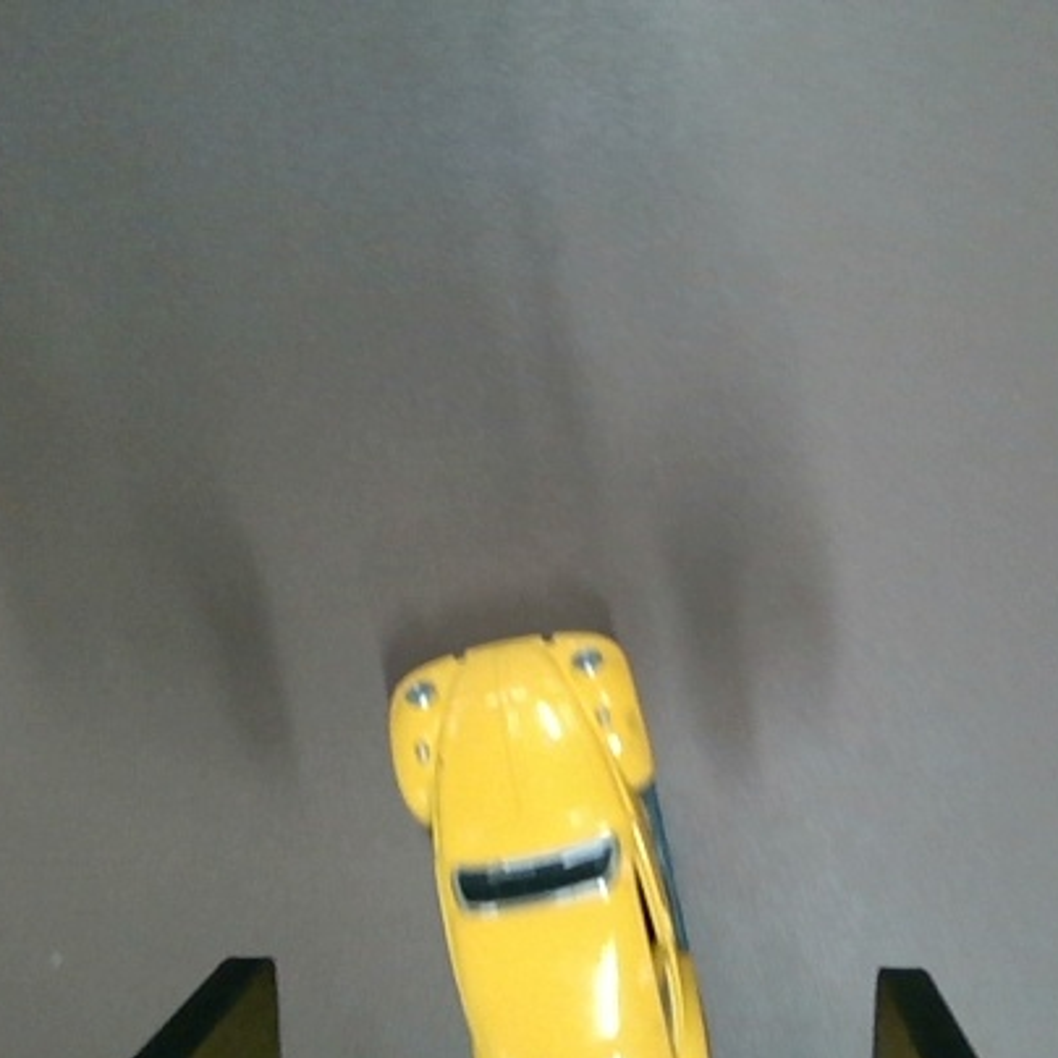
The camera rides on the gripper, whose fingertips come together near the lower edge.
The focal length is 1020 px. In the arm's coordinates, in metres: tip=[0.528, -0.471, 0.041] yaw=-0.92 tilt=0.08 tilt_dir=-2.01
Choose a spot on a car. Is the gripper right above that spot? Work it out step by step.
Car: at (553, 889)
Spot straight below the gripper: (578, 1014)
Gap right in the image ≈ -0.004 m
Gap up in the image ≈ 0.022 m
Image right, in the arm's axes = (cos(yaw), sin(yaw)) = (cos(-0.92), sin(-0.92)) = (0.606, -0.796)
Image up, in the arm's axes = (-sin(yaw), cos(yaw)) = (0.796, 0.606)
Move = gap right × image right + gap up × image up = -0.004 × (0.606, -0.796) + 0.022 × (0.796, 0.606) = (0.015, 0.017) m
Goal = tip + move = (0.528, -0.471) + (0.015, 0.017) = (0.543, -0.454) m
Distance to move = √(0.015² + 0.017²) = 0.023 m
Lined up (within 0.02 m)? 0.023 ≥ 0.02, so no
